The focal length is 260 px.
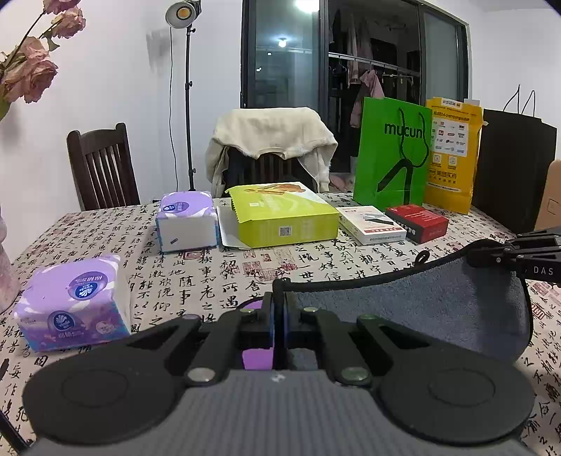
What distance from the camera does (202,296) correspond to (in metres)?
0.310

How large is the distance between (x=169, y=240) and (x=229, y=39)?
1.743m

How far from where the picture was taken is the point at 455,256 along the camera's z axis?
21.8 centimetres

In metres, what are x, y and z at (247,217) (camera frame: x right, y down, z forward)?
(-0.049, -0.026, 0.407)

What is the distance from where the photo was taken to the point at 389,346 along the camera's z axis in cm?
6.8

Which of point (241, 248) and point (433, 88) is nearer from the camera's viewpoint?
point (241, 248)

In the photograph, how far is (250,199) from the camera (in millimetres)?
478

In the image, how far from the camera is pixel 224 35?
4.645 feet

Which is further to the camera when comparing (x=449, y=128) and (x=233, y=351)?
(x=449, y=128)

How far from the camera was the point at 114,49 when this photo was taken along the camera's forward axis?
2.425ft

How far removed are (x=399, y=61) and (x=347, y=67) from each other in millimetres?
930

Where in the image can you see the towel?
(403, 309)

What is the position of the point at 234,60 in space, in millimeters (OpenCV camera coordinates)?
(-309, -1222, 1538)

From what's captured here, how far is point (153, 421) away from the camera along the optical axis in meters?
0.038

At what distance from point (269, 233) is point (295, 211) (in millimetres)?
56

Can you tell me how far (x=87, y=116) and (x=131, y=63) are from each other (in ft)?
1.819

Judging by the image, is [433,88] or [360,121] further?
[360,121]

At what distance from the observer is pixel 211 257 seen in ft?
1.287
